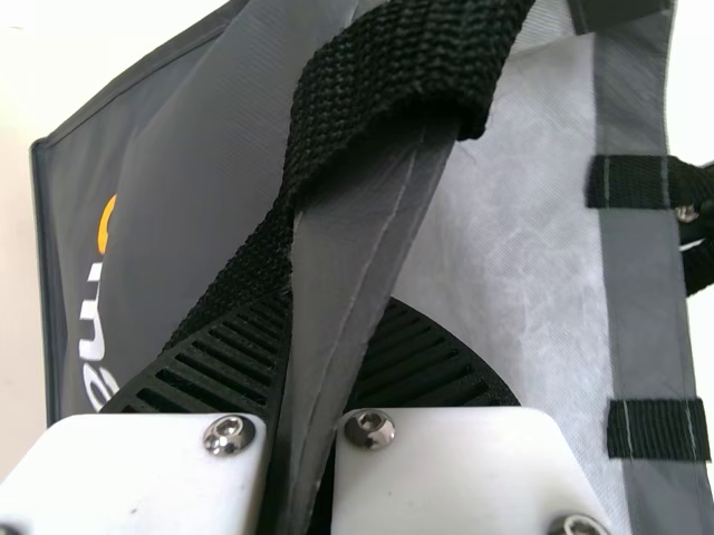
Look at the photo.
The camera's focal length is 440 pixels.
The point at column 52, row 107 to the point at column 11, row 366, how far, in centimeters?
About 27.5 centimeters, straight-line.

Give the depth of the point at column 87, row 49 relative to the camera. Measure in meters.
The camera is 0.510 meters from the point at column 87, row 49.

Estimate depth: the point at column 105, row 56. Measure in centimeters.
Depth: 51.7 centimeters.

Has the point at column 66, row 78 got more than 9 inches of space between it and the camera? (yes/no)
yes

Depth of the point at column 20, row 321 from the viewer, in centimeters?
40.4 centimeters or so.

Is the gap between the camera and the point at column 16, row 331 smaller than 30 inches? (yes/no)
yes

